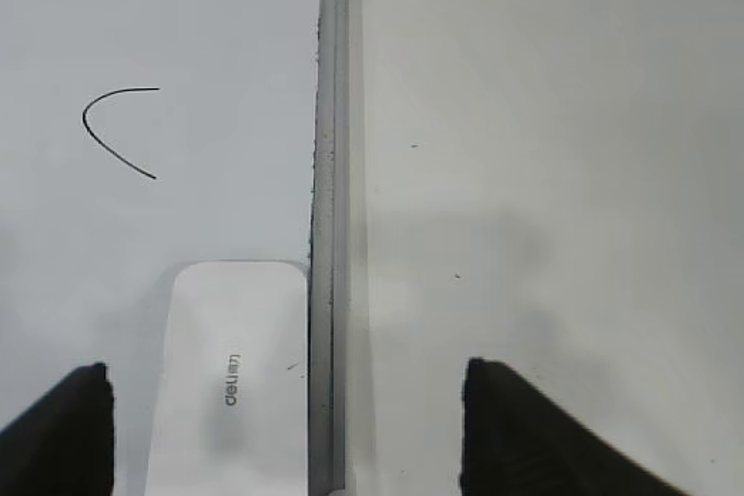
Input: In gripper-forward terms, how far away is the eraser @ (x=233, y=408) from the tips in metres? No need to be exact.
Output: 0.13 metres.
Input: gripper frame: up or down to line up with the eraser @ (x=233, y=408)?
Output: Down.
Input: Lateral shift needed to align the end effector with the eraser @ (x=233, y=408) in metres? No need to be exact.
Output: Left 0.02 metres.
